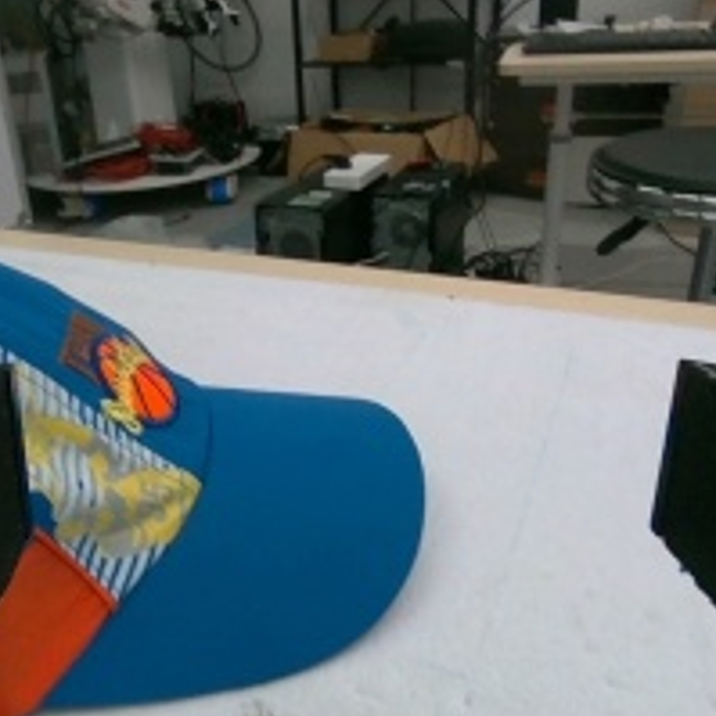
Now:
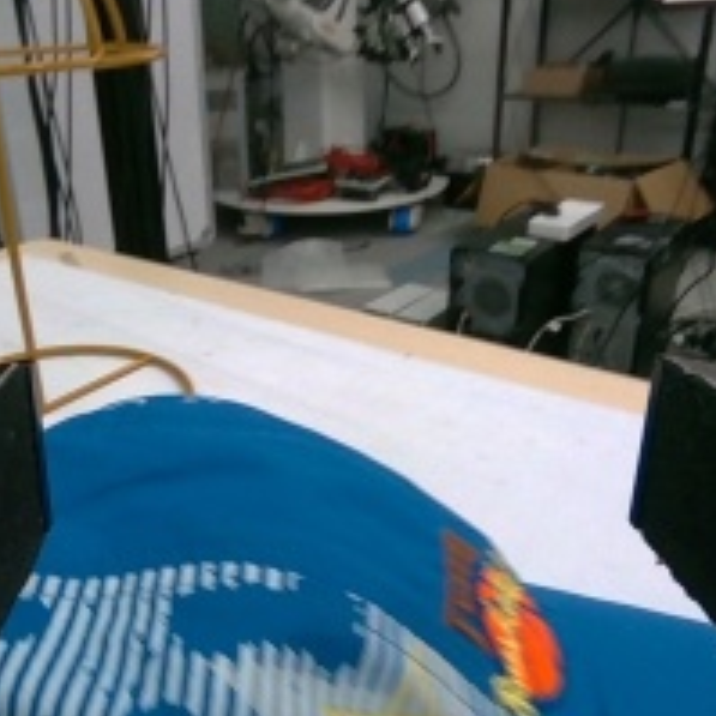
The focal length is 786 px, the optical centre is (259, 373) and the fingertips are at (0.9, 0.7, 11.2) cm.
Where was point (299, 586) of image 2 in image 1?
out of view
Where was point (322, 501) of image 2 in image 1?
out of view
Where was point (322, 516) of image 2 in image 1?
out of view
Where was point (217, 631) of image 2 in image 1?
out of view
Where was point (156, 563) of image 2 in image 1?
out of view
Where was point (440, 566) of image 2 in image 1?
[63, 330]
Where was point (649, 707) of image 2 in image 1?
[251, 432]
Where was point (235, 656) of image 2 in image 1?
out of view
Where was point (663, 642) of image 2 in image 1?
[281, 401]
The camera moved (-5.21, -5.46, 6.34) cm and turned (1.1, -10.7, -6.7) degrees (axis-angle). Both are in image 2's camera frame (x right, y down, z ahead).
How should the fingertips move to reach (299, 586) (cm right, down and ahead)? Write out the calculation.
Match in image 1: out of view, so can't triangulate
Depth ~ 14.2 cm
Right of the camera = (x - centre x) * depth / focal length = (299 - 259) * 14.2 / 786 = 0.7 cm
Down from the camera = (y - centre y) * depth / focal length = (586 - 373) * 14.2 / 786 = 3.8 cm
From the fingertips = (right, down, depth) - fingertips = (0.7, 3.8, 14.2) - (0.9, 0.7, 11.2) = (-0.2, 3.1, 3.0) cm
If I closed now, would that point be between the fingertips? no
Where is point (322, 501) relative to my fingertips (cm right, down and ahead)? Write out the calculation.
Match in image 1: out of view, so can't triangulate
Depth ~ 16.4 cm
Right of the camera = (x - centre x) * depth / focal length = (322 - 259) * 16.4 / 786 = 1.3 cm
Down from the camera = (y - centre y) * depth / focal length = (501 - 373) * 16.4 / 786 = 2.7 cm
From the fingertips = (right, down, depth) - fingertips = (1.3, 2.7, 16.4) - (0.9, 0.7, 11.2) = (0.4, 2.0, 5.2) cm
If I closed now, would that point be between the fingertips? no
